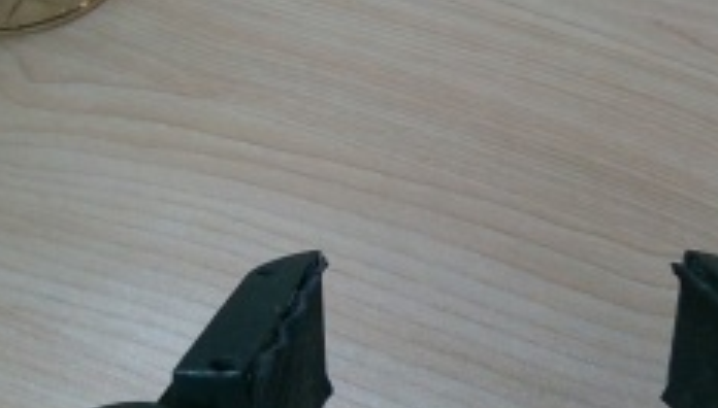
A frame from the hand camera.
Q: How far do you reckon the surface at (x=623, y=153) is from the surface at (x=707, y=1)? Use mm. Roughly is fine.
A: 83 millimeters
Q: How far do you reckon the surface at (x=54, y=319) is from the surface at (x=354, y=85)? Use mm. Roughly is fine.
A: 112 millimeters
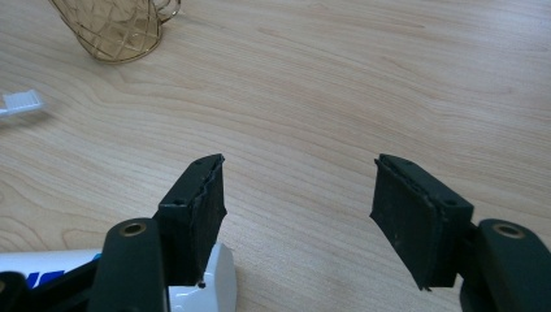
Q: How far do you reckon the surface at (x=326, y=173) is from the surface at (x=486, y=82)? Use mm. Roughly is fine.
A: 150 millimeters
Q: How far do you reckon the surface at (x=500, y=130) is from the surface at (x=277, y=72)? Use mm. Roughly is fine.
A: 164 millimeters
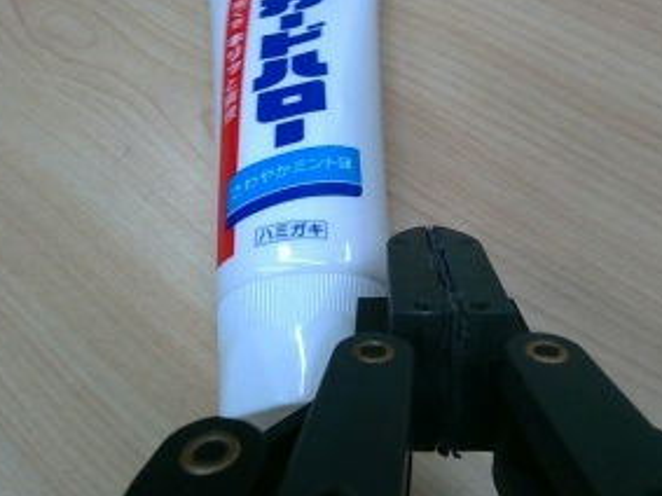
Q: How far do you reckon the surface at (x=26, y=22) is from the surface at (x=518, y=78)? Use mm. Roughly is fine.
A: 175 millimeters
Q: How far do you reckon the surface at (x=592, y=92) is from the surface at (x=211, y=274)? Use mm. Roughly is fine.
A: 131 millimeters
